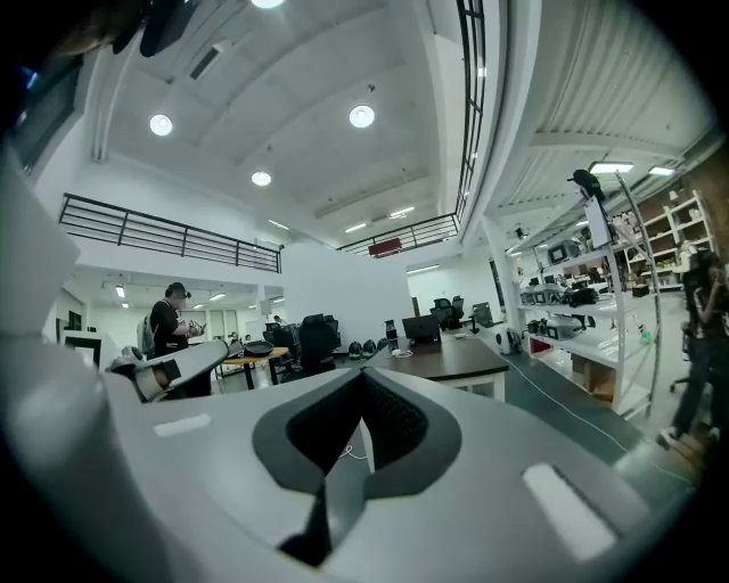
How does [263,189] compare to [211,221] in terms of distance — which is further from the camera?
[263,189]

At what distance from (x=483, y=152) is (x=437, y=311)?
2.265m

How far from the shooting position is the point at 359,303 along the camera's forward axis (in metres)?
4.090

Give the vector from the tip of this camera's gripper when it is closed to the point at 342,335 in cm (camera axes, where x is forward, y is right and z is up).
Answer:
(400.9, -55.1, -113.3)

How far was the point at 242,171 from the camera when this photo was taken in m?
4.031

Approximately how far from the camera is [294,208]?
643.5cm

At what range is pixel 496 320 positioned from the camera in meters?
4.708

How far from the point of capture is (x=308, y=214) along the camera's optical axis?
705.6cm

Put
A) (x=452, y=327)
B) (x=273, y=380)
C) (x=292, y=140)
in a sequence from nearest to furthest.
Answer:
(x=273, y=380), (x=452, y=327), (x=292, y=140)

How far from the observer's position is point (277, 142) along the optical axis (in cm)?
353.9

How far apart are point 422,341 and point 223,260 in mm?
4998

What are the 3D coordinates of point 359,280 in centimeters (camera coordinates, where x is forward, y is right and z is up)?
(417.7, -13.7, 15.8)

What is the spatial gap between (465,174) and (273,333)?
16.653ft

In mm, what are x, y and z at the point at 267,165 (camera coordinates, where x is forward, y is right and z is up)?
(4160, -2962, 3683)

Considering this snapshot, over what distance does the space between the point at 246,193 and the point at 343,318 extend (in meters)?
5.352

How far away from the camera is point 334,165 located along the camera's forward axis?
4.779m

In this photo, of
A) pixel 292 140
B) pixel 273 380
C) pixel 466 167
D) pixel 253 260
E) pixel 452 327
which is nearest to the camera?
pixel 273 380

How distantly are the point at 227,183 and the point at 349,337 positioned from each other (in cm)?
599.4

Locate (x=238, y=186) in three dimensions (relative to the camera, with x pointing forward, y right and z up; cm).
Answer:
(438.4, -411.3, 329.2)

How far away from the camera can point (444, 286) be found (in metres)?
5.384

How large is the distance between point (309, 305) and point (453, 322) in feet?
11.843

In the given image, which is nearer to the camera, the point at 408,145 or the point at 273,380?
the point at 273,380

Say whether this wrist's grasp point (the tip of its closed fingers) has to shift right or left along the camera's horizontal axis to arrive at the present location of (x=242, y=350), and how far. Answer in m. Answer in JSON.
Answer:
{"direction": "left", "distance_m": 1.494}

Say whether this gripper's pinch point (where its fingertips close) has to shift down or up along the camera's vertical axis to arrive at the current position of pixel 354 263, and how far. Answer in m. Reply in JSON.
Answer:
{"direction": "up", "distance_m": 0.647}

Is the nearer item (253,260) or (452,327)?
(452,327)

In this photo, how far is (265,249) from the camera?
16.734ft

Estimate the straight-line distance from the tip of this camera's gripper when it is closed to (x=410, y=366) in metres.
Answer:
0.909
